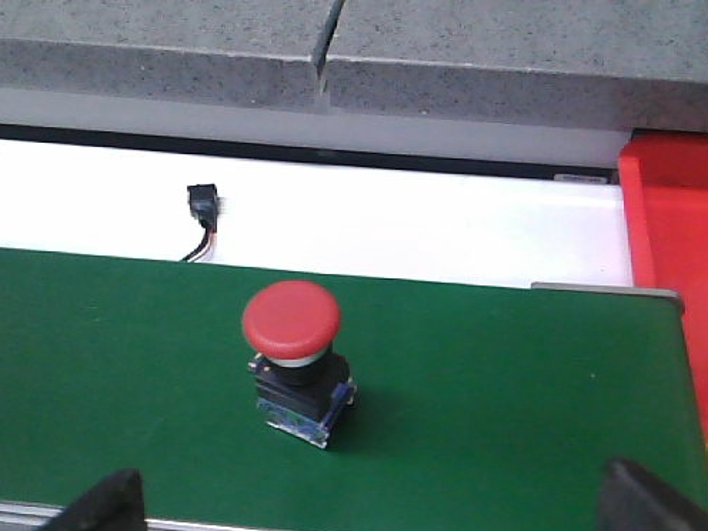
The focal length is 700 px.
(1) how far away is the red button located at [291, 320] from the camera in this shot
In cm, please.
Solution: The z-distance from the camera to the red button located at [291, 320] is 25.6 cm.
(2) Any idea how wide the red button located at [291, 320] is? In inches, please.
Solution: Measured across, the red button located at [291, 320] comes to 1.4 in.
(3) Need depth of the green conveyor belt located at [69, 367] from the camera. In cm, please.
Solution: The green conveyor belt located at [69, 367] has a depth from the camera of 34.9 cm.
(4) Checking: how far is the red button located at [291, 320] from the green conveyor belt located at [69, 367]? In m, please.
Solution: Going straight from the red button located at [291, 320] to the green conveyor belt located at [69, 367] covers 0.154 m.
